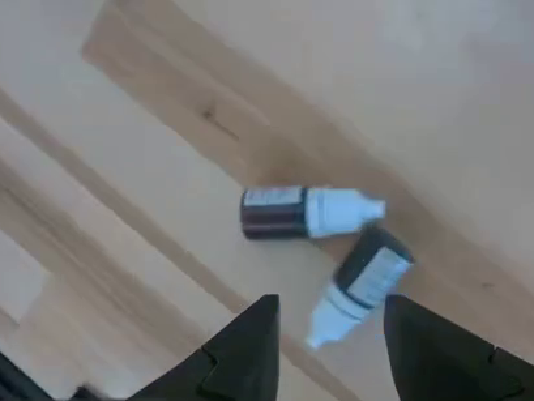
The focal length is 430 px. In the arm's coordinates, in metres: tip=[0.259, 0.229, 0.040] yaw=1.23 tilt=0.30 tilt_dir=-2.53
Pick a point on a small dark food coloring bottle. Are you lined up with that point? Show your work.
Small dark food coloring bottle: pixel (293, 210)
Spot straight below the gripper: (348, 273)
Error right in the picture ≈ -0.019 m
Error up in the picture ≈ 0.021 m
Picture right, in the arm's axes = (cos(yaw), sin(yaw)) = (cos(1.23), sin(1.23)) = (0.334, 0.942)
Picture up, in the arm's axes = (-sin(yaw), cos(yaw)) = (-0.942, 0.334)
Move = error right * picture right + error up * picture up = -0.019 * (0.334, 0.942) + 0.021 * (-0.942, 0.334) = (-0.026, -0.011) m
New position = tip + move = (0.259, 0.229) + (-0.026, -0.011) = (0.233, 0.218) m
Distance to move = sqrt((-0.026)^2 + (-0.011)^2) = 0.028 m
Lined up (within 0.02 m)? 0.028 >= 0.02, so no
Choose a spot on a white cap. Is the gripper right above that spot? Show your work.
White cap: pixel (341, 209)
Spot straight below the gripper: (348, 273)
Error right in the picture ≈ -0.003 m
Error up in the picture ≈ 0.021 m
Picture right, in the arm's axes = (cos(yaw), sin(yaw)) = (cos(1.23), sin(1.23)) = (0.334, 0.942)
Picture up, in the arm's axes = (-sin(yaw), cos(yaw)) = (-0.942, 0.334)
Move = error right * picture right + error up * picture up = -0.003 * (0.334, 0.942) + 0.021 * (-0.942, 0.334) = (-0.021, 0.004) m
New position = tip + move = (0.259, 0.229) + (-0.021, 0.004) = (0.238, 0.233) m
Distance to move = sqrt((-0.021)^2 + 0.004^2) = 0.021 m
Lined up (within 0.02 m)? 0.021 >= 0.02, so no
